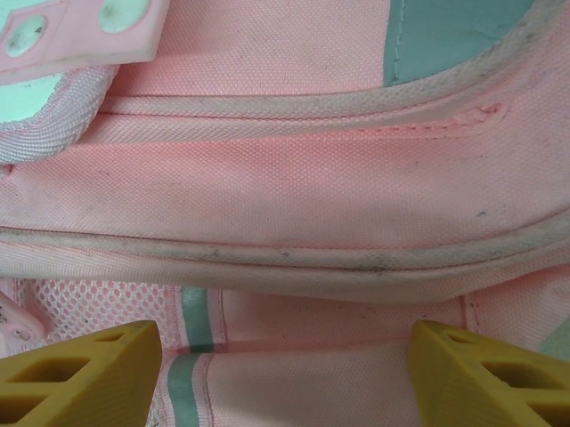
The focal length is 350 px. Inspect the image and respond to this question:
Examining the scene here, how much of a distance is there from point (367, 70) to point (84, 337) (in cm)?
8.8

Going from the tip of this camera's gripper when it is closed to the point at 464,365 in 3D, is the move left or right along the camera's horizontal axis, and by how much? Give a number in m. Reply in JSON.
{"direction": "right", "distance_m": 0.035}

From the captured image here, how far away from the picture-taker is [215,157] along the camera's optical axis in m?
0.093

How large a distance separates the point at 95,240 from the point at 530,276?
0.384ft

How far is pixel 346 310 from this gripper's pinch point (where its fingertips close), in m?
0.019

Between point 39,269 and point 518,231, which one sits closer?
point 518,231

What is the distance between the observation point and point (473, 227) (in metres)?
0.083

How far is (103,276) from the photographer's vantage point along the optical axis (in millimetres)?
103

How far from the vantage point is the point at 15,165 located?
10.3 centimetres

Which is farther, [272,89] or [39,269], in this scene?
[39,269]

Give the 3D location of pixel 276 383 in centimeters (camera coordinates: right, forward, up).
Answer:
(-0.2, 10.2, -5.0)

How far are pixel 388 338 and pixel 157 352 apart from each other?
64 mm

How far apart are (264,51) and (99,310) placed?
9.3cm

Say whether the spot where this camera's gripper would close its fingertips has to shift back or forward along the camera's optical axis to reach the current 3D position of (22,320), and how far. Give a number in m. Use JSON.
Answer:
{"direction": "forward", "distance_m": 0.023}

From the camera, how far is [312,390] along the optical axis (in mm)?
101

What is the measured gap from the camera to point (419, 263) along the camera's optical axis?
0.280 ft

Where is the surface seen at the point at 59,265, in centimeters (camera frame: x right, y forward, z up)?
(-6.7, 10.4, -1.6)

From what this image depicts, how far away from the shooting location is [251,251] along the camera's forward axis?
93 millimetres

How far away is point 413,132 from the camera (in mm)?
85

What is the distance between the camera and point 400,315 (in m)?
0.097

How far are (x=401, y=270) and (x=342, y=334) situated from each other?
28 millimetres

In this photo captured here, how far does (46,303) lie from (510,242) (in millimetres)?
139

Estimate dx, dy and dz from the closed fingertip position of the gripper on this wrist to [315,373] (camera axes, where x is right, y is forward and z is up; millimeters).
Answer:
(9, 6, -13)

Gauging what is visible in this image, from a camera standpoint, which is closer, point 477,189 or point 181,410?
point 477,189

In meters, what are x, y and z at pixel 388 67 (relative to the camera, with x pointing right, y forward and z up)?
(0.023, 0.076, 0.032)
